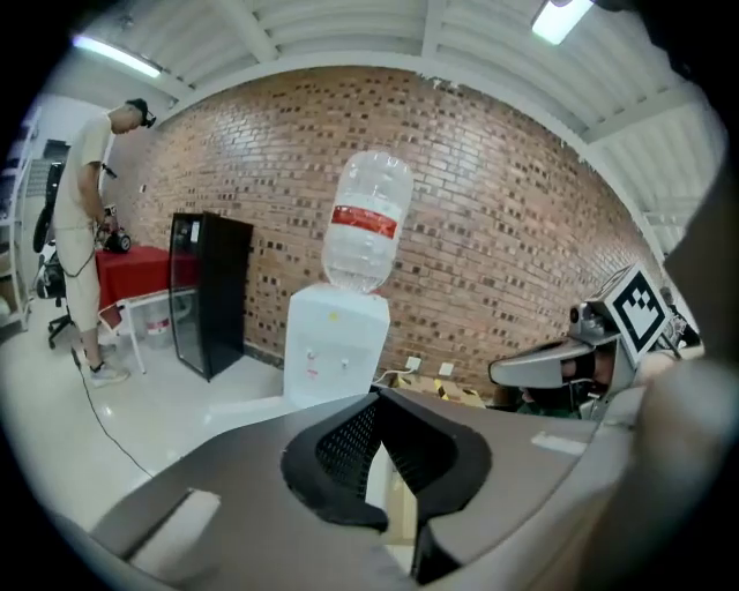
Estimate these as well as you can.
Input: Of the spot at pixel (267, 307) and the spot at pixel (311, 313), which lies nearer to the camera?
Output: The spot at pixel (311, 313)
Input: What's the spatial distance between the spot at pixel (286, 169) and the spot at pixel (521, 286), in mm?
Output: About 1727 mm
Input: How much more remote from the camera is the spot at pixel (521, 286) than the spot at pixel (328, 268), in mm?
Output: About 426 mm
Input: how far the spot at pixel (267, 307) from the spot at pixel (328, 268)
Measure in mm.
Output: About 876 mm
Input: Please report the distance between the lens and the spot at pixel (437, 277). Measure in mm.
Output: About 991 mm
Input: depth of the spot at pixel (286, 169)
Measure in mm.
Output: About 915 mm
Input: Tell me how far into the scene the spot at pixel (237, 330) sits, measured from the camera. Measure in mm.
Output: About 1080 mm
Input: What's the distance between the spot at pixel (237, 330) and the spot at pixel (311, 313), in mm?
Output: About 1034 mm
